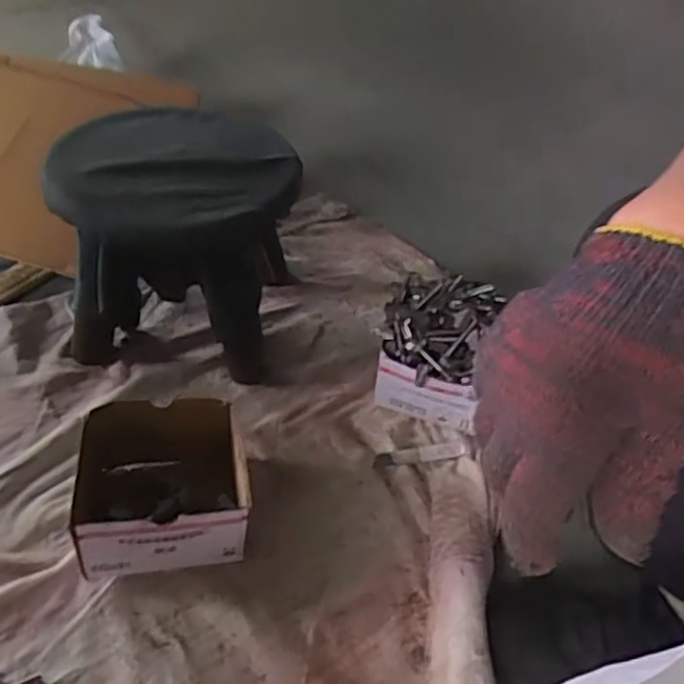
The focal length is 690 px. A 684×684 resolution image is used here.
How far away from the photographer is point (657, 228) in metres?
0.269

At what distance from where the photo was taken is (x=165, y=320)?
87.5cm

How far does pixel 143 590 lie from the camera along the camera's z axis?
609 mm

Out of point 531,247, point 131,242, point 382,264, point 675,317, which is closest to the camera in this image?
point 675,317

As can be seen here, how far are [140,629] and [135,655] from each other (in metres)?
0.021

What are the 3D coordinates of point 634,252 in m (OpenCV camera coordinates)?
(0.114, -0.035, 0.269)

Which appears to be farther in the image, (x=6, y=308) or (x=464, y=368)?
(x=6, y=308)

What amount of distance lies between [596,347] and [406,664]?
42.6 cm

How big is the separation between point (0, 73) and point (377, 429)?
0.764m

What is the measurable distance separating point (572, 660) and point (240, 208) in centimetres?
50.0

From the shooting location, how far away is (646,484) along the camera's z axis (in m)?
0.262

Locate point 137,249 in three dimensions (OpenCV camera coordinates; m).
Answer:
(-0.206, -0.093, 0.693)

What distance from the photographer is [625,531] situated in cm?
26.5

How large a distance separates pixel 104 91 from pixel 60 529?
668mm

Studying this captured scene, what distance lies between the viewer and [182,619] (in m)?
0.599

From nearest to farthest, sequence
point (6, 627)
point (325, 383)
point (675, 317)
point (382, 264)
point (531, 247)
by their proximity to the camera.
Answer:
point (675, 317), point (6, 627), point (325, 383), point (382, 264), point (531, 247)

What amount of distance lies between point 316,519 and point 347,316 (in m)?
0.316

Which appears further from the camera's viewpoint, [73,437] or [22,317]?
[22,317]

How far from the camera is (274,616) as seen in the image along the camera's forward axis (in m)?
0.601

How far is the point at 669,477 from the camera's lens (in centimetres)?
26.1

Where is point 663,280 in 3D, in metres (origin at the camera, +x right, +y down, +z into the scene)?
(0.120, -0.023, 0.257)

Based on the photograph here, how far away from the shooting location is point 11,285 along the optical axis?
0.884 meters

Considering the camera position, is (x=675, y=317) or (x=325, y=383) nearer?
(x=675, y=317)
